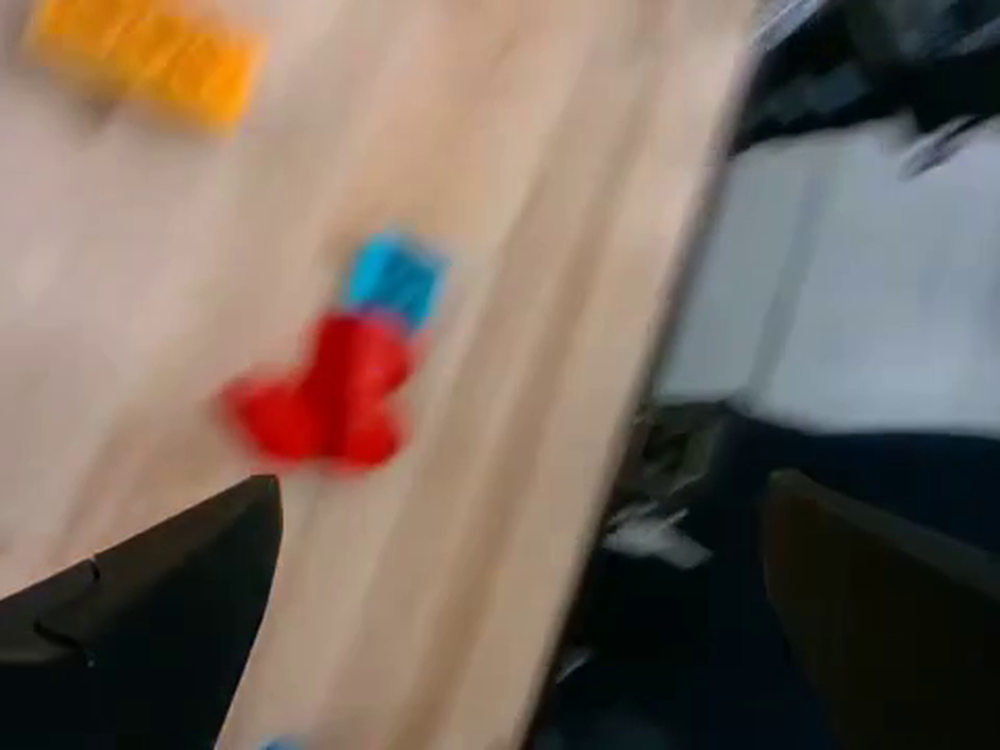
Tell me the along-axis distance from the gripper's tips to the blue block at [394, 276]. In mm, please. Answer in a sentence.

The approach depth from the fingertips to the blue block at [394, 276] is about 179 millimeters.

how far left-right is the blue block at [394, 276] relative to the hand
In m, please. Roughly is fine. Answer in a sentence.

The left-right offset of the blue block at [394, 276] with respect to the end effector is 0.04 meters left.

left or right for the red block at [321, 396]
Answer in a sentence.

With respect to the fingers, the red block at [321, 396] is located on the left.

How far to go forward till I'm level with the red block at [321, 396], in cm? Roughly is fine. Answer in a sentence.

The remaining forward travel before the fingers are even with the red block at [321, 396] is 15 centimeters.

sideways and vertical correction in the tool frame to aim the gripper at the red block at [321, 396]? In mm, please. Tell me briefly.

Go 64 millimeters left and 42 millimeters down.

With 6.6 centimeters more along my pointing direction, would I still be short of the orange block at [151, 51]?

yep

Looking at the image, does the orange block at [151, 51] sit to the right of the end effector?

nope

